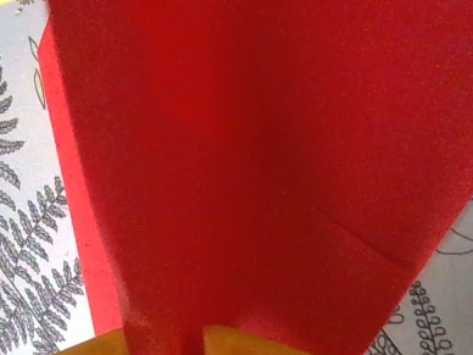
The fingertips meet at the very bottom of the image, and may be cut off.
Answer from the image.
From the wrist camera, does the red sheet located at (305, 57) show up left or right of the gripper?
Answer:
Easy: right.
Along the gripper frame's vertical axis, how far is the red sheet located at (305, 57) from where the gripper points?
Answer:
It's 5.4cm up in the gripper's frame.
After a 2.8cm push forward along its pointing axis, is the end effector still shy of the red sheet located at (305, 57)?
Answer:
no
